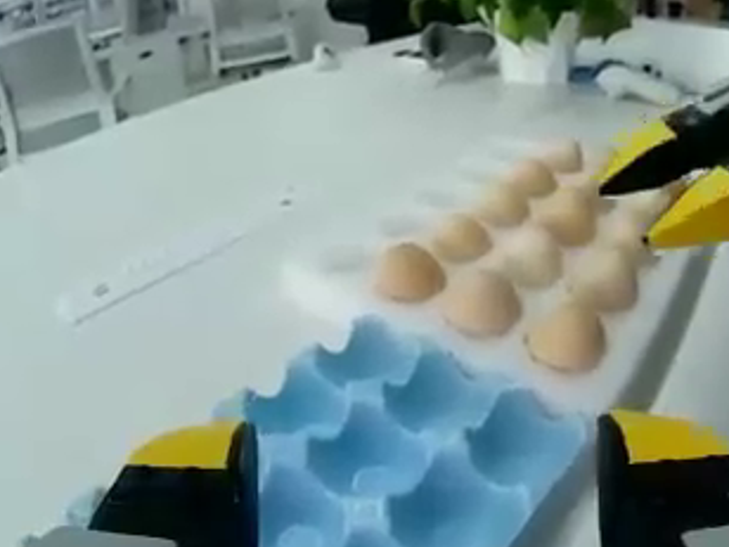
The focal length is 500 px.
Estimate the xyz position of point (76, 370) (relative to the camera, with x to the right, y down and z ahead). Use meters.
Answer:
(-0.209, 0.078, 0.320)

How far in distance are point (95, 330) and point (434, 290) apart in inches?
10.41

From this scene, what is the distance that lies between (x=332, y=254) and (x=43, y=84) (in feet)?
5.912

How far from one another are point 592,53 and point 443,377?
97.4 centimetres

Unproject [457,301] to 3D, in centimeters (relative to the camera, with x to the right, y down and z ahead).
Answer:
(5.2, 1.6, 27.8)

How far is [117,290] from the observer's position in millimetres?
402

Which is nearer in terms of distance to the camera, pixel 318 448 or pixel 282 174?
pixel 318 448

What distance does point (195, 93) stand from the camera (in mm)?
2404

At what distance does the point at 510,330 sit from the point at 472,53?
0.751 metres

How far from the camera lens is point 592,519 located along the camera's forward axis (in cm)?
19.7

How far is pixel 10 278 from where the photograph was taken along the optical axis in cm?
43.3

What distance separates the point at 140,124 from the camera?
2.751 ft

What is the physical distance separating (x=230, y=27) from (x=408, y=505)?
9.572 ft

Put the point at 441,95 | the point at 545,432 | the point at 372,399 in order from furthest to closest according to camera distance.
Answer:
the point at 441,95, the point at 372,399, the point at 545,432

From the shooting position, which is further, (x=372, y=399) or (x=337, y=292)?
(x=337, y=292)

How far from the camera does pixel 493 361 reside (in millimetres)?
249

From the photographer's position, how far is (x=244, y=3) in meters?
2.560

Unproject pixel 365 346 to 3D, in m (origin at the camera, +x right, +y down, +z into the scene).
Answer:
(0.000, 0.042, 0.283)

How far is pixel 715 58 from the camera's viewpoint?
0.877 metres

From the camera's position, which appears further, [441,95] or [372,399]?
[441,95]

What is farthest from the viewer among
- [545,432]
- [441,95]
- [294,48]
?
[294,48]

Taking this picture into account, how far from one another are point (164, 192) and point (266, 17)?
101.39 inches

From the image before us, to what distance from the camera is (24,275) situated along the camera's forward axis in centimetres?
43.5
